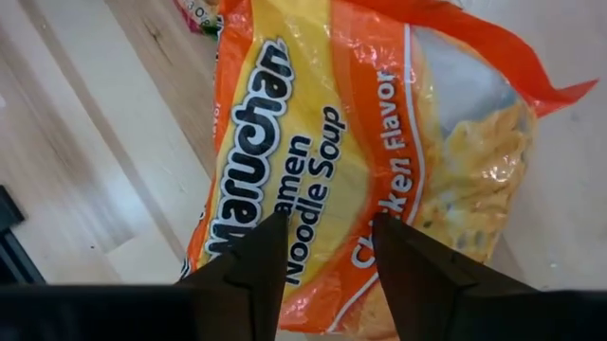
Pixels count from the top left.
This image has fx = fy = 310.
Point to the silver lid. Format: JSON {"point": null}
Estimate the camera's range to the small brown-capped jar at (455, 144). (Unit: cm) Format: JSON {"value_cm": null}
